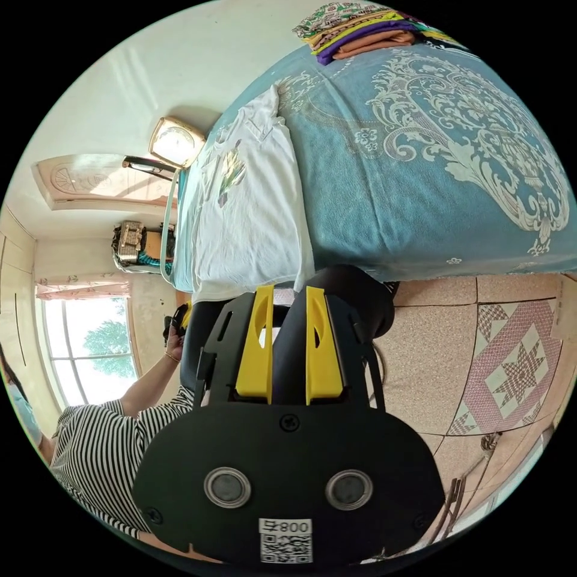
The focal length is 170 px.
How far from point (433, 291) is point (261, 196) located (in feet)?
2.124

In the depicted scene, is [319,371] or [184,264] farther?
[184,264]

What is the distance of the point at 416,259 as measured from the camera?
0.615 feet

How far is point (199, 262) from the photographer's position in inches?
21.55

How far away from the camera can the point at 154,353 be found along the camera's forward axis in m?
2.225

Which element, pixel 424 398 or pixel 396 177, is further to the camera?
pixel 424 398

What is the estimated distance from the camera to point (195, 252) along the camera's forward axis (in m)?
0.592

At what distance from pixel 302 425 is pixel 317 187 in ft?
0.882

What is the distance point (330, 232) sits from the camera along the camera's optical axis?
0.211 m

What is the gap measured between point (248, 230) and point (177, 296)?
290.9 centimetres

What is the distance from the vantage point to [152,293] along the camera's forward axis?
2.209 meters

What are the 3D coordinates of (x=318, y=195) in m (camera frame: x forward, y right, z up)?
(0.219, 0.041, 0.144)

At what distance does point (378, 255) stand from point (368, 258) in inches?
0.84

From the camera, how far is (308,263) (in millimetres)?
241

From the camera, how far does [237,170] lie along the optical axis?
394 mm

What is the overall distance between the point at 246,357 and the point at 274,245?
0.788 feet

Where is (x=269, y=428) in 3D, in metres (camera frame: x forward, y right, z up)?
(0.042, -0.006, -0.042)

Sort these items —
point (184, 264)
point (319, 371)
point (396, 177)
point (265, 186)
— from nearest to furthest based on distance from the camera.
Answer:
1. point (319, 371)
2. point (396, 177)
3. point (265, 186)
4. point (184, 264)

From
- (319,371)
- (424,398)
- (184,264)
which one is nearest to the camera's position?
(319,371)

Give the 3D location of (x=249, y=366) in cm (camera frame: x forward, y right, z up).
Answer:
(6.7, -1.8, -3.1)

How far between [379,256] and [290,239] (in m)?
0.135

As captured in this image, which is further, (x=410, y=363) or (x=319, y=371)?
(x=410, y=363)

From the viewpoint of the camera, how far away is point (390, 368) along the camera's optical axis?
1.967 feet
